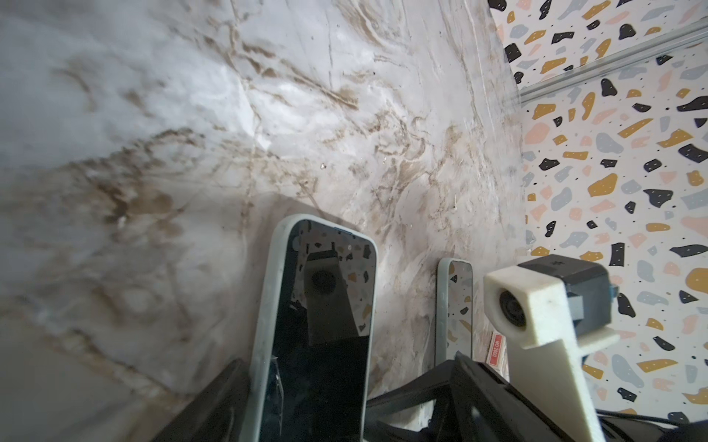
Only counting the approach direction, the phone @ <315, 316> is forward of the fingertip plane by 0.9 inches.
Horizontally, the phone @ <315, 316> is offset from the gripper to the left.
